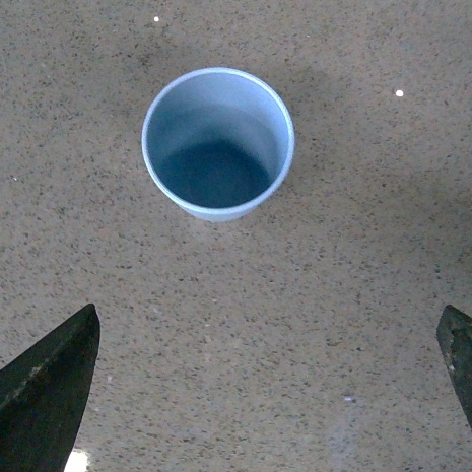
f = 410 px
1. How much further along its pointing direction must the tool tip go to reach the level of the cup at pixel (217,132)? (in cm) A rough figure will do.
Around 20 cm
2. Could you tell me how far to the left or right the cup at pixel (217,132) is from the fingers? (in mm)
15 mm left
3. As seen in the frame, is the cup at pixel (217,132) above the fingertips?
Yes
